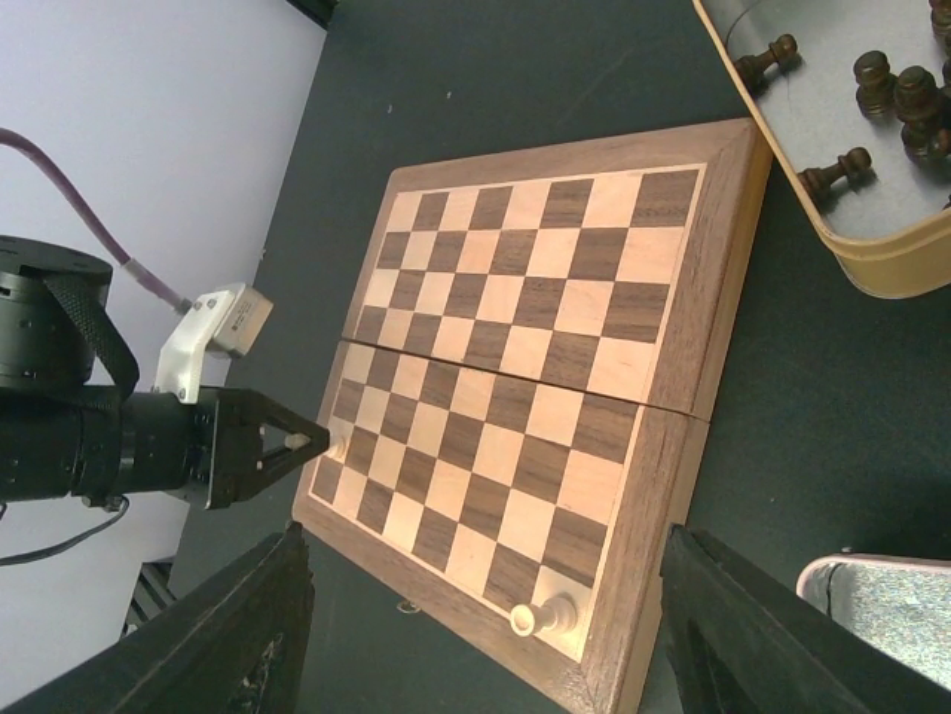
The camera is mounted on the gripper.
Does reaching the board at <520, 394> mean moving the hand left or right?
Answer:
right
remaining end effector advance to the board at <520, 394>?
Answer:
21.0 cm
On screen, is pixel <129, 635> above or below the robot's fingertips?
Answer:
below
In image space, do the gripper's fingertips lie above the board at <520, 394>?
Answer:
no
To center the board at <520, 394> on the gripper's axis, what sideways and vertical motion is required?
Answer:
right 2.2 cm, down 8.7 cm
